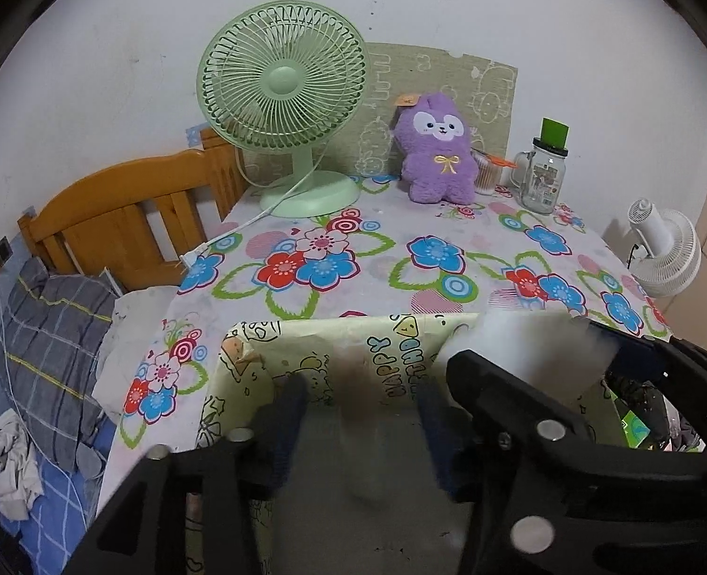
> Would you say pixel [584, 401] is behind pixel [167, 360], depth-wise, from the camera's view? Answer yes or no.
No
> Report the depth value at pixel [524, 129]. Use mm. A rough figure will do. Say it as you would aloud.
Four hundred eighty-eight millimetres
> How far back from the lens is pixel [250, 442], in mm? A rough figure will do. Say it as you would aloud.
Seventy millimetres
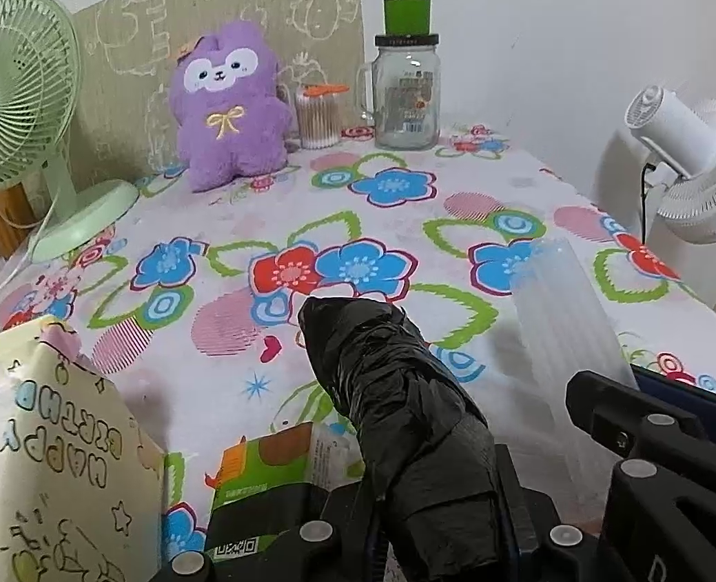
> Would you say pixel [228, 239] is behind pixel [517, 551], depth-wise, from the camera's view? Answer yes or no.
Yes
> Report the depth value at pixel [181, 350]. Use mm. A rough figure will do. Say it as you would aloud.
Two hundred fifty-four millimetres
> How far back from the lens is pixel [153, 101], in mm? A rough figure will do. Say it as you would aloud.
Five hundred fifteen millimetres
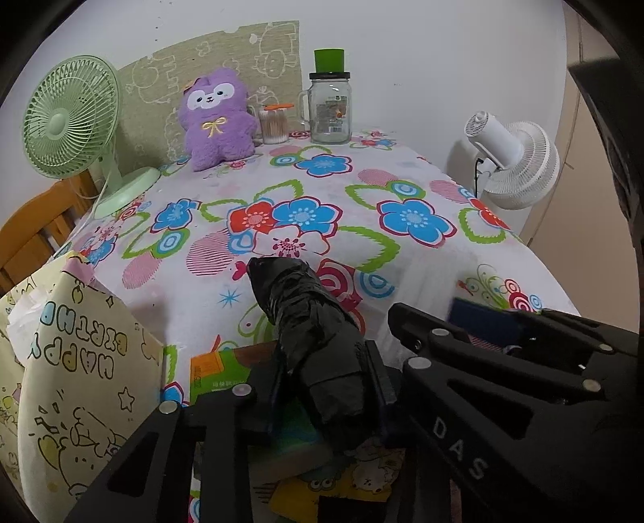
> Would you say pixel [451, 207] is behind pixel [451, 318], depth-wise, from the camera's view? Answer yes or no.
Yes
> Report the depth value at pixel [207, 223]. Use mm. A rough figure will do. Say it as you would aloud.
Two hundred forty-eight millimetres
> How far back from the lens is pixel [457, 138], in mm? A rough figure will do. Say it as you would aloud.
Five hundred eighty-four millimetres
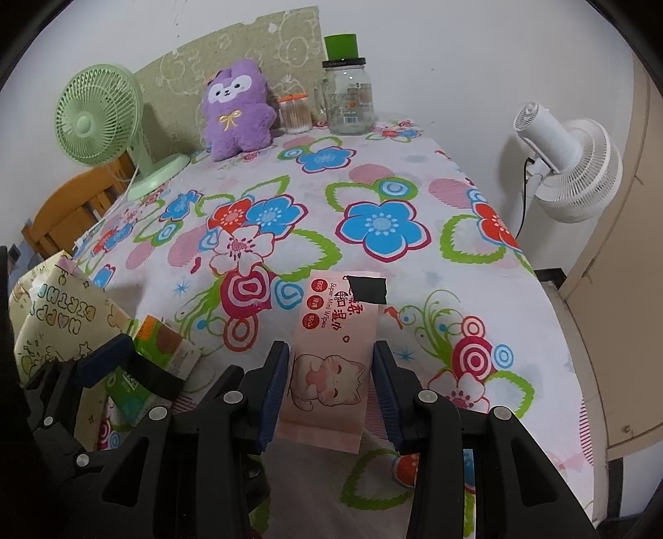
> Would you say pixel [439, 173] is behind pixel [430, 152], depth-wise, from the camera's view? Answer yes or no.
No
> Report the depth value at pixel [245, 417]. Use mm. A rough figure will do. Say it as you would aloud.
Seventy-two millimetres
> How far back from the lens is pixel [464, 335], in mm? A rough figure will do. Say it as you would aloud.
One hundred forty-three millimetres
